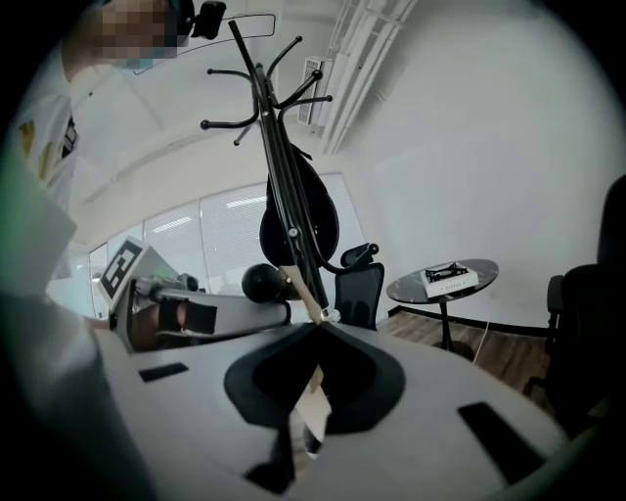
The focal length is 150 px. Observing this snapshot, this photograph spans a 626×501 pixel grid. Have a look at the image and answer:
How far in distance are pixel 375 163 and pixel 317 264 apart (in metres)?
2.132

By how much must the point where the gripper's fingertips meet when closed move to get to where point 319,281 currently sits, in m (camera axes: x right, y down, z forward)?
(0.010, -0.008, 0.090)

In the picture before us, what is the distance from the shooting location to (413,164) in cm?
126.2

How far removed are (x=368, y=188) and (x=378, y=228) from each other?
2.038 feet

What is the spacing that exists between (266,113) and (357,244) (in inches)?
76.74

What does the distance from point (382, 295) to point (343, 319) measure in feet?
3.946

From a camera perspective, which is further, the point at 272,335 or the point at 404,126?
the point at 404,126

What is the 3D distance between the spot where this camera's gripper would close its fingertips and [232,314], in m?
0.055

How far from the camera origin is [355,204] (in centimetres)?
209.9

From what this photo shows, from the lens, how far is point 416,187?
1322mm

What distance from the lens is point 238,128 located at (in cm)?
22.5

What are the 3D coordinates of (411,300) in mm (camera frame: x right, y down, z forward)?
(519, 291, 707)

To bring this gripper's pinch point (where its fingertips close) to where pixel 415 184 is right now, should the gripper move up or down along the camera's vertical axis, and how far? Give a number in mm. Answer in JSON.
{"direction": "up", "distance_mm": 726}

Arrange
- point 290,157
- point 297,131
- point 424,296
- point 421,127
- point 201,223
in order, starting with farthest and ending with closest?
point 297,131 > point 201,223 > point 421,127 > point 424,296 > point 290,157

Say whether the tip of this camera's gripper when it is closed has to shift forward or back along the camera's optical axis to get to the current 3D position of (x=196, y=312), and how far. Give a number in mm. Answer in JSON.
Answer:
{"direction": "back", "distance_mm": 28}

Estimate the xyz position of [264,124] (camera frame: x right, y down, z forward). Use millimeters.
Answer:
(-97, -228, 217)

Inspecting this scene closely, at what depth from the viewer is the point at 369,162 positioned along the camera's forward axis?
1886 millimetres

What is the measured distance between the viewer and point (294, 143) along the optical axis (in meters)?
2.049

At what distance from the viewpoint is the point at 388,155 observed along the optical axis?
4.994ft

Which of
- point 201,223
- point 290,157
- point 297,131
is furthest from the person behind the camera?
point 297,131

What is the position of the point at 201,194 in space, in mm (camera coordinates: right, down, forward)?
(-1616, -752, 1680)

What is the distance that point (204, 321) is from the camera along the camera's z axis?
0.259 feet

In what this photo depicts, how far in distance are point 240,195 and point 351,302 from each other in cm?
186.4

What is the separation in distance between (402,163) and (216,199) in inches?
92.72

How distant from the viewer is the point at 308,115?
1494 millimetres

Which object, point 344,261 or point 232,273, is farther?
point 232,273
